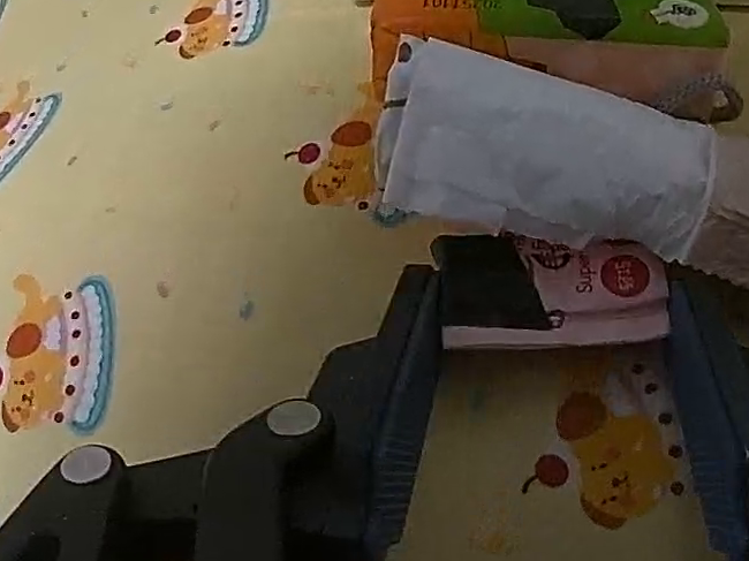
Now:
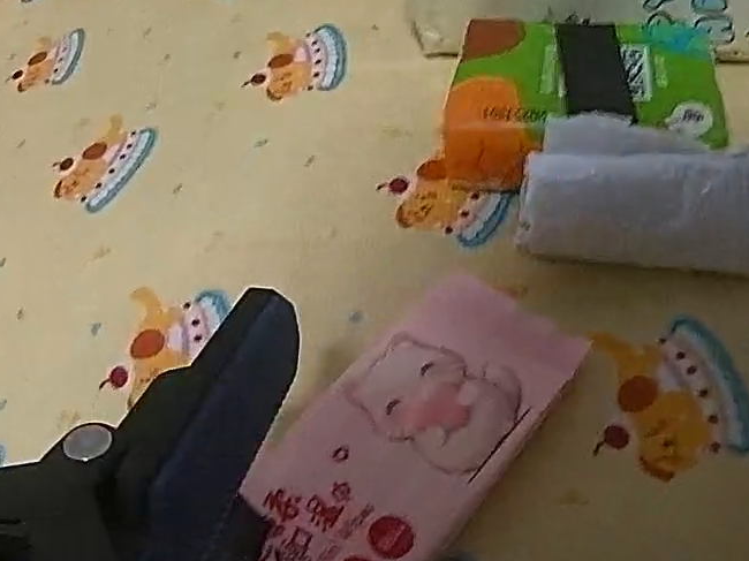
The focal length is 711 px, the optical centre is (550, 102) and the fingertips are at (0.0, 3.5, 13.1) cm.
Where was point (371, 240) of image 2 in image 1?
[271, 217]
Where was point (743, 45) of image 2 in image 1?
out of view
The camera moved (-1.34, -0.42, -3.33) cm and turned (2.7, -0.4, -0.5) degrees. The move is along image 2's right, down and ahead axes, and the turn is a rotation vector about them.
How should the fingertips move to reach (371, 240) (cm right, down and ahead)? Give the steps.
Same point in image 1: (271, 217)
Lens distortion: too large to triangulate
Depth ≈ 17.7 cm
Right of the camera ≈ -4.6 cm
Down from the camera ≈ 3.5 cm
Offset = (right, down, depth) − fingertips = (-4.6, 3.5, 17.7) − (0.0, 3.5, 13.1) = (-4.6, 0.0, 4.6) cm
Between the fingers? no
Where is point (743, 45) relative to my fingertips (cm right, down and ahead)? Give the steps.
Same point in image 1: out of view, so can't triangulate
Depth ≈ 22.3 cm
Right of the camera ≈ 6.2 cm
Down from the camera ≈ -1.9 cm
Offset = (right, down, depth) − fingertips = (6.2, -1.9, 22.3) − (0.0, 3.5, 13.1) = (6.2, -5.4, 9.2) cm
Between the fingers? no
